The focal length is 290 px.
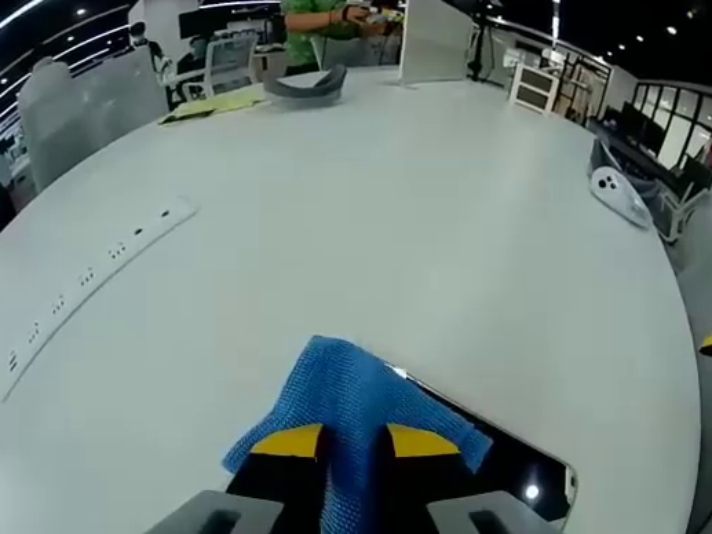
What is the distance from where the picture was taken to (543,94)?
32.73 inches

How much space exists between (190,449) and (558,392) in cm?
21.8

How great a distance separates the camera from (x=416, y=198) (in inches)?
10.75

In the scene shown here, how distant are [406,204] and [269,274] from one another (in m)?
0.142

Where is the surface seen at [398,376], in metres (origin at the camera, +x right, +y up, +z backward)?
(0.021, -0.051, -0.130)

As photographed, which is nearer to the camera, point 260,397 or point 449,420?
point 449,420

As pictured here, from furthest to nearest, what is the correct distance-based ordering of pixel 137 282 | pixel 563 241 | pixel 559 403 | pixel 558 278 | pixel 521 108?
pixel 521 108
pixel 563 241
pixel 558 278
pixel 137 282
pixel 559 403

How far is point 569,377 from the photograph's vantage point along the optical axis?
146mm

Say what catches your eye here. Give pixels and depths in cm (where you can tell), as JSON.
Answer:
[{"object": "blue cloth", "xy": [350, 417], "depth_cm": 10.9}, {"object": "yellow sheet", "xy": [214, 103], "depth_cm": 57.9}, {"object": "mirror", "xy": [517, 465]}]

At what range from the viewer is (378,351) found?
15.9 cm

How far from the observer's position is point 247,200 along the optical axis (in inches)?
10.33

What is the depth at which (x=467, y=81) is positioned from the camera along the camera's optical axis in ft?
3.617

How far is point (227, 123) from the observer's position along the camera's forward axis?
0.461 m

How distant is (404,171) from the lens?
314mm

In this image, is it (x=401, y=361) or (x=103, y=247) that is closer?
(x=401, y=361)

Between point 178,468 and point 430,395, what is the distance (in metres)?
0.140

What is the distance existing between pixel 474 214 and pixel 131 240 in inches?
13.22

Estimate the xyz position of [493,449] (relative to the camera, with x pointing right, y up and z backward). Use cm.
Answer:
(7.1, -8.9, -11.3)
